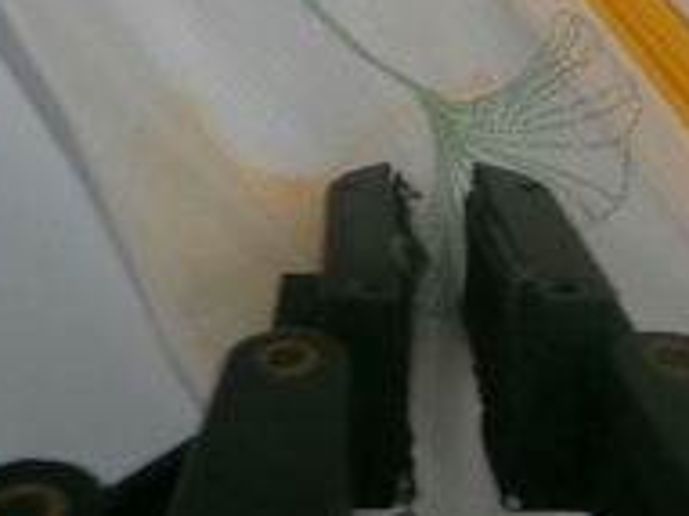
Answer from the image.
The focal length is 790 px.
Is the camera closer to pixel x=178, y=131 than to pixel x=232, y=478? Answer in JSON.

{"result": false}

Let me know the depth of pixel x=521, y=128. Give it in cm. Answer in JSON.

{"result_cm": 11}

Give an estimate of the distance between pixel x=333, y=409 and pixel x=232, y=478. Give it in cm. Answer in JSON.

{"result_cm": 1}

So how far away from us is pixel x=333, y=409 in this picture, in cm? Answer in JSON.

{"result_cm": 7}

Work out how far pixel x=344, y=92 is from the camera's viewpoint. Give it in cm. Answer in JSON.

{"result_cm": 12}

